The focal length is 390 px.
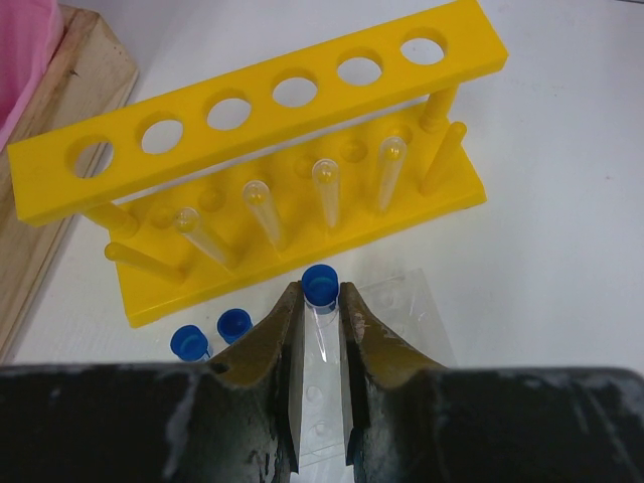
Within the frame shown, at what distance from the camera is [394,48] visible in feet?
0.59

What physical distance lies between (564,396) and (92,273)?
0.905 feet

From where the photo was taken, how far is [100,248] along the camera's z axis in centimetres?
25.4

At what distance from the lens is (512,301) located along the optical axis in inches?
9.30

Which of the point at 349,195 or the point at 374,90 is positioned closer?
the point at 374,90

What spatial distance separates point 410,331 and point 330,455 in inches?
3.22

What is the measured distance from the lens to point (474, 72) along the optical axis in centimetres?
18.0

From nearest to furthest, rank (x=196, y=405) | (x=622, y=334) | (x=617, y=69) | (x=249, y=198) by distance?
1. (x=196, y=405)
2. (x=249, y=198)
3. (x=622, y=334)
4. (x=617, y=69)

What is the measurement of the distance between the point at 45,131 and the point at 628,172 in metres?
0.36

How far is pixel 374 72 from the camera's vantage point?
0.29 m

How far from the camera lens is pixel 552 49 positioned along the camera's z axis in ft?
0.95

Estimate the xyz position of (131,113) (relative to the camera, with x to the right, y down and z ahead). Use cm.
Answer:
(-8.9, -5.8, 17.7)

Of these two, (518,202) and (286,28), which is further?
(286,28)

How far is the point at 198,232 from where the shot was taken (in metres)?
0.17

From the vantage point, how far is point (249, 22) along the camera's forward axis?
305 millimetres

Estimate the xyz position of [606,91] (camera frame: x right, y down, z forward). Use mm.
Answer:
(199, -107, 277)

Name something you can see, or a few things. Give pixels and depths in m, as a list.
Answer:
- yellow tube rack (272,111): 0.174 m
- blue-capped tube (320,285): 0.139 m

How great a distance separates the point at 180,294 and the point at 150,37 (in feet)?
0.69
